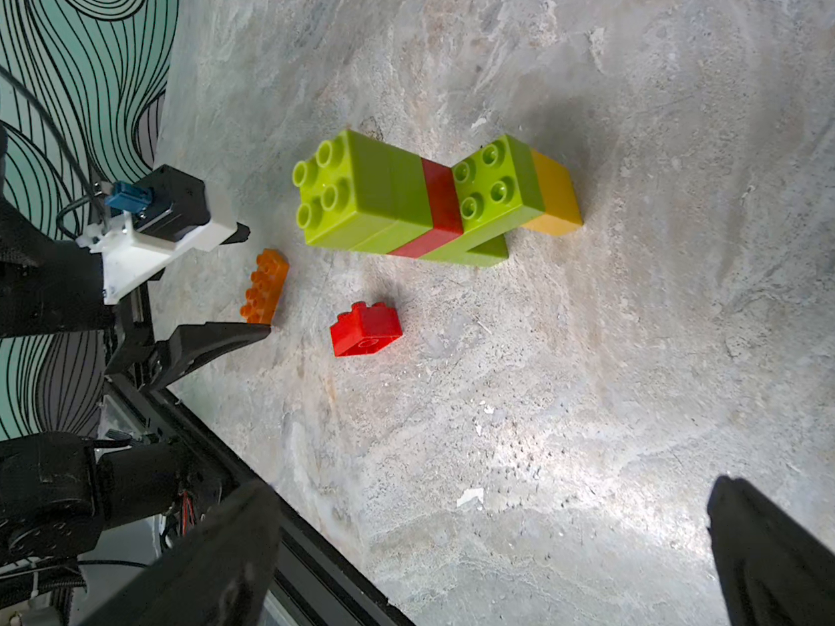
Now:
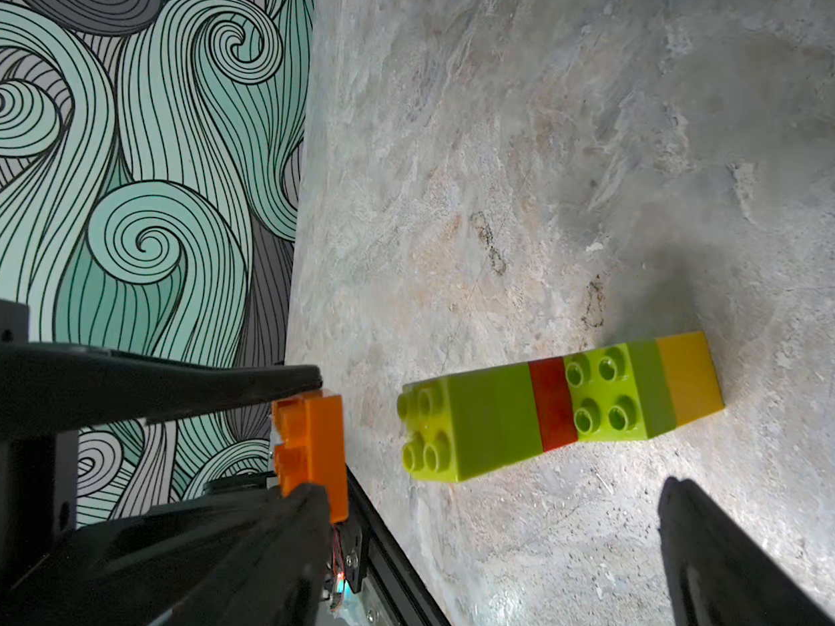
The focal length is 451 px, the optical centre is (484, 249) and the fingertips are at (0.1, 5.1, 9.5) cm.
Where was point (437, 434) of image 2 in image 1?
[338, 179]
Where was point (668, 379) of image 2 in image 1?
[539, 181]
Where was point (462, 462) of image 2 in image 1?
[356, 202]
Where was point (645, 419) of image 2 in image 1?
[521, 193]
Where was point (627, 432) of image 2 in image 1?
[507, 208]
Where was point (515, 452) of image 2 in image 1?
[406, 215]
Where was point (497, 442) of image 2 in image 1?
[389, 200]
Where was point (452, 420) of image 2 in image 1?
[352, 165]
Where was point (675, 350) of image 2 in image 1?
[545, 166]
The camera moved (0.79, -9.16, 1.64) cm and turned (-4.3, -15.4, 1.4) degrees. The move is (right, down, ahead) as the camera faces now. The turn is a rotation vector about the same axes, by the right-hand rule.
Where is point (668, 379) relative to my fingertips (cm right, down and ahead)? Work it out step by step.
In image 1: (539, 181)
Lens distortion: small
Without the rotation = (539, 181) rotated by (4.3, 15.4, -1.4) degrees = (669, 136)
Shift in y = 136 - 379 = -243 px
Pixels from centre = 136 - 249 = -113 px
Depth = (focal length · move down - pixels from centre · move ahead) / shift = (451 · (-9.16) - (-113) · 1.64) / (-243) = (-4131.16 - (-185.32)) / (-243) = -3945.84 / (-243) = 16.2 cm
Right of the camera ≈ 6.6 cm
Down from the camera ≈ 4.4 cm
Offset = (right, down, depth) - fingertips = (6.6, 4.4, 16.2) - (0.1, 5.1, 9.5) = (6.5, -0.7, 6.7) cm
Between the fingers? no
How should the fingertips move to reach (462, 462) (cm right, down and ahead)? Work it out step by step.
In image 1: (356, 202)
Lens distortion: small
Without the rotation = (356, 202) rotated by (4.3, 15.4, -1.4) degrees = (478, 171)
Shift in y = 171 - 462 = -291 px
Pixels from centre = 171 - 249 = -78 px
Depth = (focal length · move down - pixels from centre · move ahead) / shift = (451 · (-9.16) - (-78) · 1.64) / (-291) = (-4131.16 - (-127.92)) / (-291) = -4003.24 / (-291) = 13.8 cm
Right of the camera ≈ -0.7 cm
Down from the camera ≈ 6.0 cm
Offset = (right, down, depth) - fingertips = (-0.7, 6.0, 13.8) - (0.1, 5.1, 9.5) = (-0.8, 0.9, 4.3) cm
Between the fingers? no
